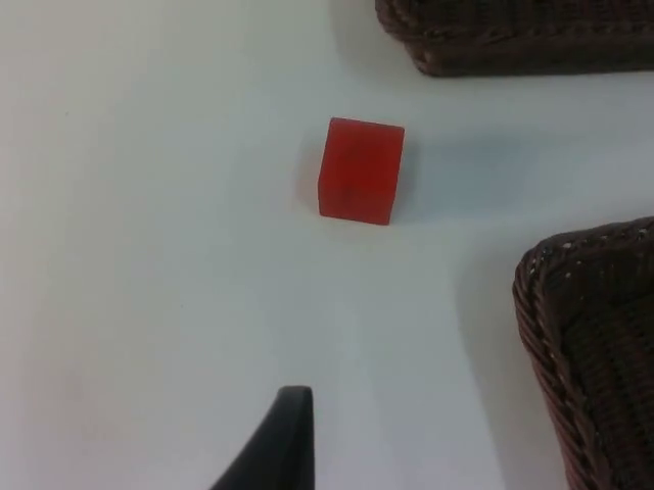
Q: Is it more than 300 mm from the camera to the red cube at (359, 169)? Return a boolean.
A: true
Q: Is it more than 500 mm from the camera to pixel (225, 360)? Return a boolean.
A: false
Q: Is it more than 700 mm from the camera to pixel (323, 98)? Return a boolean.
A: false
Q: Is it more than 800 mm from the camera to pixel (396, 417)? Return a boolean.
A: false
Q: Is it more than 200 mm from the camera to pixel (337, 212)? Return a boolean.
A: true
